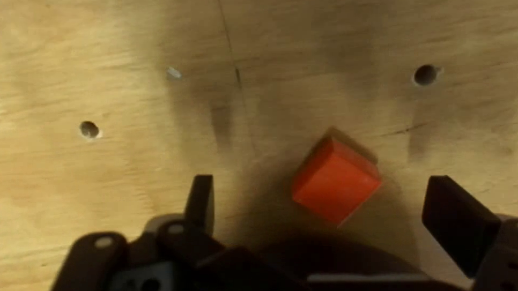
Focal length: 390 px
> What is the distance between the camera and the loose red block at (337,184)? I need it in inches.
About 7in from the camera.
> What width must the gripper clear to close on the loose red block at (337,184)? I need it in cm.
3cm or so.
